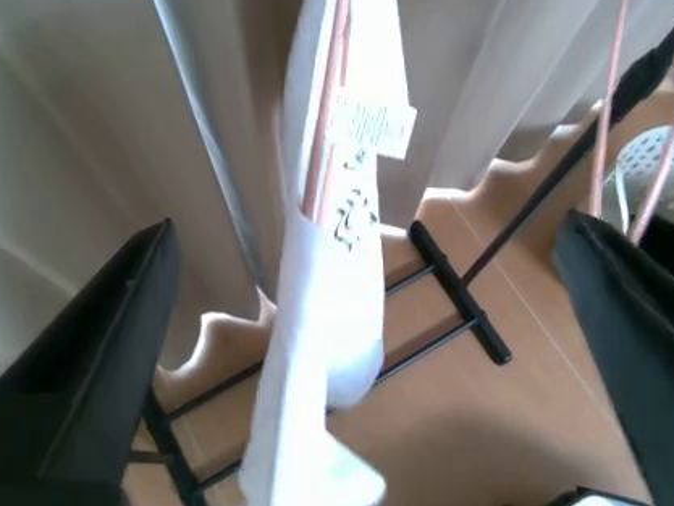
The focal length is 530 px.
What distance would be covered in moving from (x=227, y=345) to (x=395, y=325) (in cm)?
40.2

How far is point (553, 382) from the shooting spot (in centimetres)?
123.8

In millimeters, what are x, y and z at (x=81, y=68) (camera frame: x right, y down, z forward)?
(-215, -155, 439)

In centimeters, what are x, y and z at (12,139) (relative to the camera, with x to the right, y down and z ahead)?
(-28.2, -9.8, 45.2)

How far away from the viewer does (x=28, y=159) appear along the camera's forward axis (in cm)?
48.0

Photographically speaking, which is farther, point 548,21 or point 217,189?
point 548,21

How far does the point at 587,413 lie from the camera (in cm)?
121.5

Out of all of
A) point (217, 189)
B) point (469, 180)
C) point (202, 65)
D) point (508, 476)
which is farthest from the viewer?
point (469, 180)

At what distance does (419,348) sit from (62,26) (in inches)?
40.59

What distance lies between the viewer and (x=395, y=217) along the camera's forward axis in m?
1.292

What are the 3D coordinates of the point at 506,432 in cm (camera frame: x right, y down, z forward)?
(38.2, 40.6, 119.6)

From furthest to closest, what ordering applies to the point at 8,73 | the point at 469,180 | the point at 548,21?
the point at 469,180
the point at 548,21
the point at 8,73

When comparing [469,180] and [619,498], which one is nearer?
[619,498]

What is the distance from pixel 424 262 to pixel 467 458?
46.8cm

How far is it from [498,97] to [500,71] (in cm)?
7.6

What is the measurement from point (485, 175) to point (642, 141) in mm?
392

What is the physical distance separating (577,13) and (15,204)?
2.651 ft

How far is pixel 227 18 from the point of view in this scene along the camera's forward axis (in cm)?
44.9

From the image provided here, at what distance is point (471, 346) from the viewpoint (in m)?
1.265

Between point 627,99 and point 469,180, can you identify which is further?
point 469,180

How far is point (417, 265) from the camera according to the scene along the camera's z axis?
52.53 inches

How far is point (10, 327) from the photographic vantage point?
2.265 ft

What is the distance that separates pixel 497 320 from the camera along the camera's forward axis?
129.1 cm
